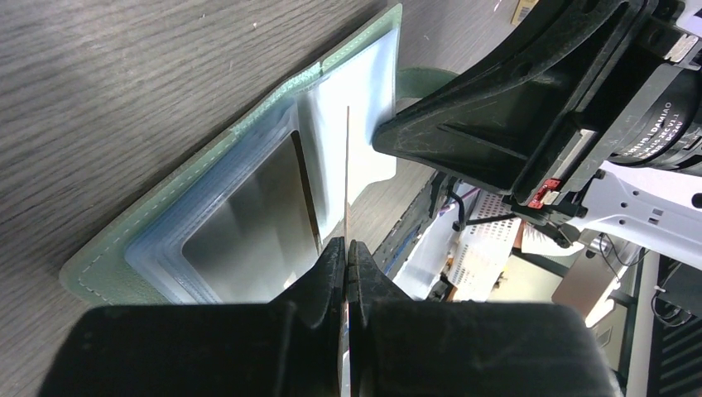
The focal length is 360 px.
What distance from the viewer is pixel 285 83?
124 mm

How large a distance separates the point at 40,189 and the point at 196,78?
0.044m

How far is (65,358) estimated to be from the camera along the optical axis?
0.101ft

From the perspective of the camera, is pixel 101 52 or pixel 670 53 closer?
pixel 101 52

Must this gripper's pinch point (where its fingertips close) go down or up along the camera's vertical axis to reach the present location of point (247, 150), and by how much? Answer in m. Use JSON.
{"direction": "up", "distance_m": 0.034}

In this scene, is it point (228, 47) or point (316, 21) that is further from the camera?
point (316, 21)

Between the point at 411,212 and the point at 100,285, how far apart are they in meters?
0.314

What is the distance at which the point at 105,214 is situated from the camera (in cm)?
9.0

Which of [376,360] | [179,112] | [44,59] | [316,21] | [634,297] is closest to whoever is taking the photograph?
[376,360]

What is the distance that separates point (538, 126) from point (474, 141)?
3.1cm

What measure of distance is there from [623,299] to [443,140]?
5536 millimetres

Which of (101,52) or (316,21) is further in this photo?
(316,21)

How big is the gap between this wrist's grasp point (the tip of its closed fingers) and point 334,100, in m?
0.060

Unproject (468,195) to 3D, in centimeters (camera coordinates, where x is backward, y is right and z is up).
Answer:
(-49.4, 16.3, 0.5)

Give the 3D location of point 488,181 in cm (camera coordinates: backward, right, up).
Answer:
(-19.8, 7.6, 1.0)

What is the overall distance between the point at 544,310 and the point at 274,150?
4.18 inches

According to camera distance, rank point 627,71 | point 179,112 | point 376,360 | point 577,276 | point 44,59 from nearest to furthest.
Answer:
point 376,360 → point 44,59 → point 179,112 → point 627,71 → point 577,276

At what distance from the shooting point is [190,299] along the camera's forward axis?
115 millimetres

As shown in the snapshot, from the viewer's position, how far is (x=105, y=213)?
0.294 ft

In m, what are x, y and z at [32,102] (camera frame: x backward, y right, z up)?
(-0.068, -0.061, 0.018)

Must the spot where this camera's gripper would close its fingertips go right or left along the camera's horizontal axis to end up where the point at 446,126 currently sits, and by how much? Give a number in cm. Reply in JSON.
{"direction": "right", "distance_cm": 5.3}

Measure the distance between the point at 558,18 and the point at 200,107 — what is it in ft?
0.525

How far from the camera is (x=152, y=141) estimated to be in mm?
92

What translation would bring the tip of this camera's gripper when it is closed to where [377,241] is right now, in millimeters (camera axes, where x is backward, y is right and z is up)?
(-165, 26, -18)

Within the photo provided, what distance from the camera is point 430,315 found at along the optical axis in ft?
0.109

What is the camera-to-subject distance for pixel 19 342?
0.084m

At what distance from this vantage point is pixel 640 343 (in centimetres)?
391.0
